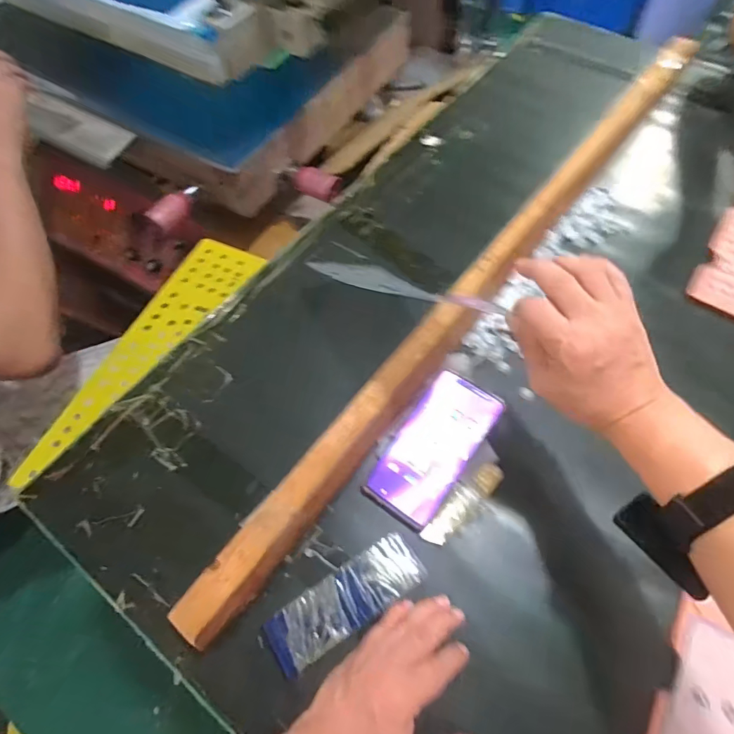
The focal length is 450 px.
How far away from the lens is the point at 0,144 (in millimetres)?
563

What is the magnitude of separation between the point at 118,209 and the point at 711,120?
1.05m

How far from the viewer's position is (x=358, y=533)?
18.03 inches

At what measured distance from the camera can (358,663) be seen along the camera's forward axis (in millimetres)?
359

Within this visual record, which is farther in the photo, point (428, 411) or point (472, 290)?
point (472, 290)

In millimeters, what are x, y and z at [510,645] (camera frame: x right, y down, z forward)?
(129, 250, 400)

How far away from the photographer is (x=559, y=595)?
0.41 m

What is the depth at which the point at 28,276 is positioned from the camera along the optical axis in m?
0.52

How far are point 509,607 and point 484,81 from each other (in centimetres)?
77.5

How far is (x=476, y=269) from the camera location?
1.733 feet

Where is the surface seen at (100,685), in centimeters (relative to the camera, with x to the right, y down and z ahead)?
(-72.3, 86.4, 120.8)

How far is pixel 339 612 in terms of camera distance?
0.39 metres

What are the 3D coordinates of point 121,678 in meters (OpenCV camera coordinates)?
(-0.683, 0.864, 1.239)

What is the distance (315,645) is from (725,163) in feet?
2.67

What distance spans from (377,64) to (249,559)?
808mm

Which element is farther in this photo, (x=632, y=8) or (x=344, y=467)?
(x=632, y=8)

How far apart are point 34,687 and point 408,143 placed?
5.002ft

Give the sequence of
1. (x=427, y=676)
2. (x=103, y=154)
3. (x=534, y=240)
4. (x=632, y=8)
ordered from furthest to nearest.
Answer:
1. (x=632, y=8)
2. (x=103, y=154)
3. (x=534, y=240)
4. (x=427, y=676)

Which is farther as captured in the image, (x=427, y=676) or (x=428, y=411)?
(x=428, y=411)

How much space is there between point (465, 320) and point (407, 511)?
0.22 meters

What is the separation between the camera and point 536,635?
400 millimetres

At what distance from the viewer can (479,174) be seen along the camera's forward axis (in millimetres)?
650

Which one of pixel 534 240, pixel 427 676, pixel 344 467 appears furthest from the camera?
pixel 534 240
